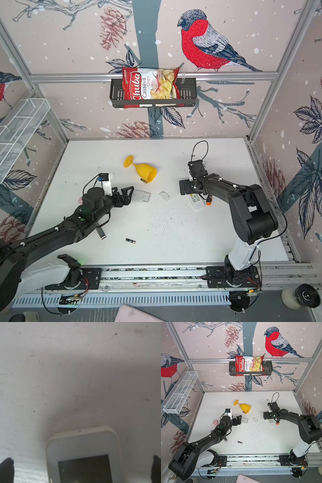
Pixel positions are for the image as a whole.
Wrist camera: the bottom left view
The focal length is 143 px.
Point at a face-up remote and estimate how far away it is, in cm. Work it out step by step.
Position in the image: (78, 443)
Edges: (48, 480), (121, 468)
Apparent size = sqrt((121 - 48)^2 + (480 - 468)^2) = 74 px
True size ≈ 5.3 cm
Depth = focal length * true size / apparent size = 143 * 5.3 / 74 = 10.2 cm
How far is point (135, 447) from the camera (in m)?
0.12
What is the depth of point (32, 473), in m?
0.12
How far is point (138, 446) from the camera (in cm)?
11.5
